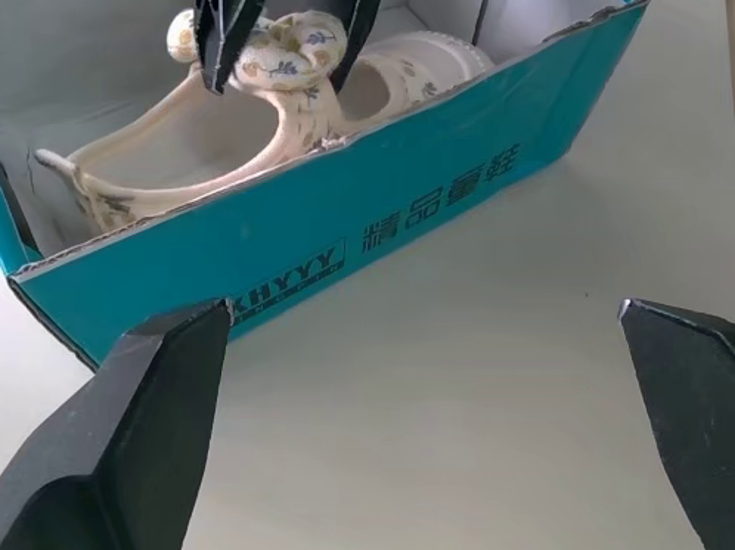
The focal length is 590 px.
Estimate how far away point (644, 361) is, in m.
0.10
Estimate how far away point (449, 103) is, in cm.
17.9
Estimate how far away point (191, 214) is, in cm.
15.0
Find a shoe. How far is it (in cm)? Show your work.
Location: (278, 96)
Edge pixels: (81, 204), (345, 50)
Apparent size = sqrt((345 - 81)^2 + (204 - 50)^2) = 306 px
Physical size ≈ 10.3 cm
Distance = focal length * physical size / apparent size = 590 * 10.3 / 306 = 19.9 cm
